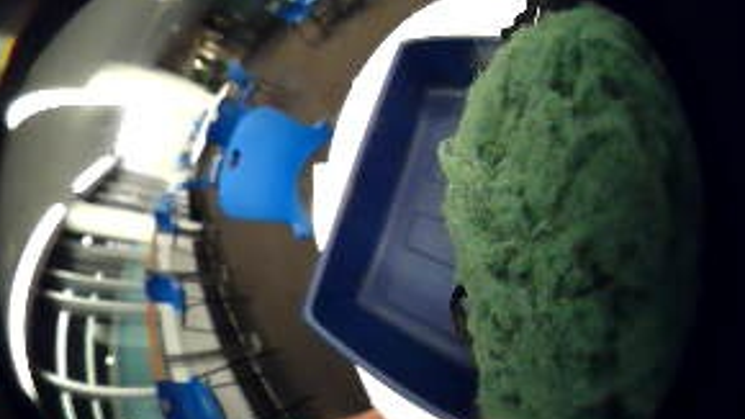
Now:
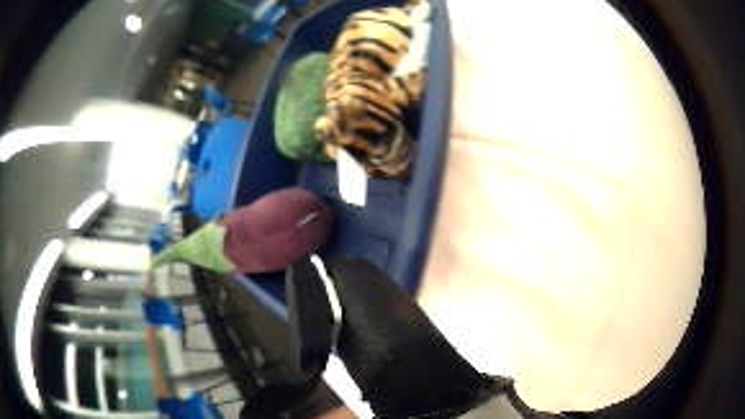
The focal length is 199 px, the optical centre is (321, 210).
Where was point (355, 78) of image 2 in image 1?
moved
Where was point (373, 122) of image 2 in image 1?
moved
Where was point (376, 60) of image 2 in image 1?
moved
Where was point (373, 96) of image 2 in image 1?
moved
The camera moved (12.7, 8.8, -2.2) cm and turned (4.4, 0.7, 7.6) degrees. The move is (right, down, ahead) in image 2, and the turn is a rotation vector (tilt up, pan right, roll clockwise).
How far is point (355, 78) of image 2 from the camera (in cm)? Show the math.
Match in image 1: it moved, so can't triangulate
Depth ≈ 14.2 cm
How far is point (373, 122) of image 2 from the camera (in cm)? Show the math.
Match in image 1: it moved, so can't triangulate
Depth ≈ 14.1 cm
